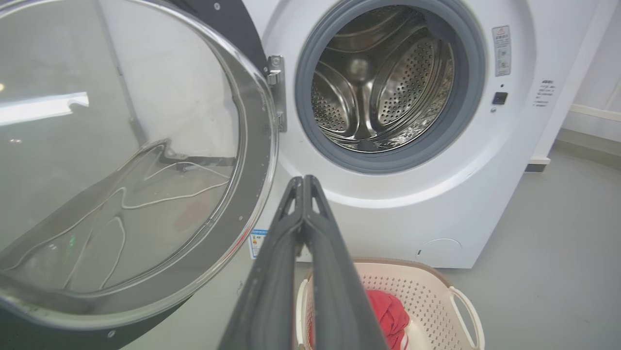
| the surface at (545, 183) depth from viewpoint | 1039 millimetres |
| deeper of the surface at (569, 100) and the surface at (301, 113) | the surface at (569, 100) |
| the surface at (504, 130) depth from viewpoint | 447 millimetres |
